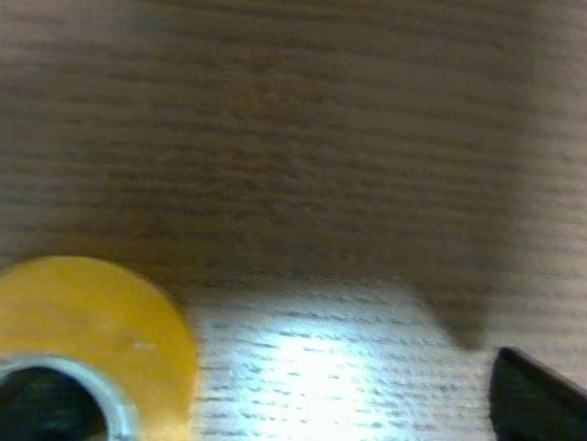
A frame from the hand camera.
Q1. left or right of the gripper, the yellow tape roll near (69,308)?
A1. left

